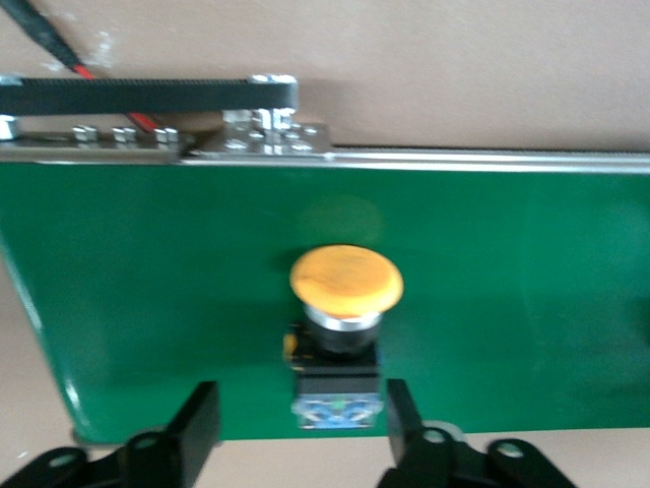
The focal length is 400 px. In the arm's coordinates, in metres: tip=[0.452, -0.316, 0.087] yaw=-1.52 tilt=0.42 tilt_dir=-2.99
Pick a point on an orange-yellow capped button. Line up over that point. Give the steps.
Orange-yellow capped button: pixel (346, 280)
Spot straight below the gripper: (303, 397)
Offset right in the picture ~ 0.019 m
Offset up in the picture ~ 0.050 m
Picture right, in the arm's axes = (cos(yaw), sin(yaw)) = (cos(-1.52), sin(-1.52)) = (0.051, -0.999)
Picture up, in the arm's axes = (-sin(yaw), cos(yaw)) = (0.999, 0.051)
Move = offset right * picture right + offset up * picture up = 0.019 * (0.051, -0.999) + 0.050 * (0.999, 0.051) = (0.051, -0.016) m
New position = tip + move = (0.452, -0.316) + (0.051, -0.016) = (0.503, -0.332) m
Distance to move = sqrt(0.051**2 + (-0.016)**2) = 0.053 m
Lined up before the move (within 0.02 m)? 0.053 >= 0.02, so no
